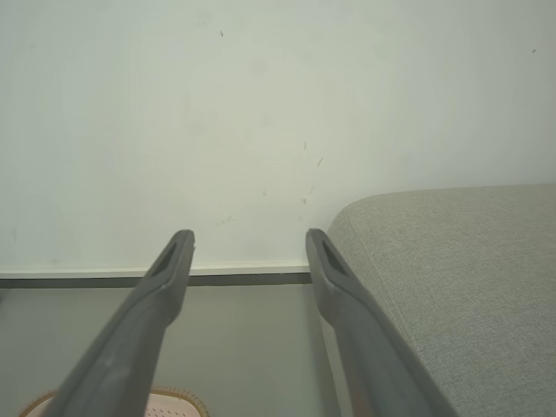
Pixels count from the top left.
what depth is the spot at (59, 86) at
approximately 0.525 m

Check whether the distance from the camera to the spot at (480, 310) is below 0.1 m.
no

the depth at the spot at (360, 46)?
approximately 0.507 m

Say which is more distant from the camera: the spot at (501, 78) or the spot at (472, 376).
the spot at (501, 78)

From where this photo was taken, how far away is the spot at (402, 120)?
approximately 0.567 m

For this image, determine the depth of the spot at (434, 28).
approximately 0.496 m

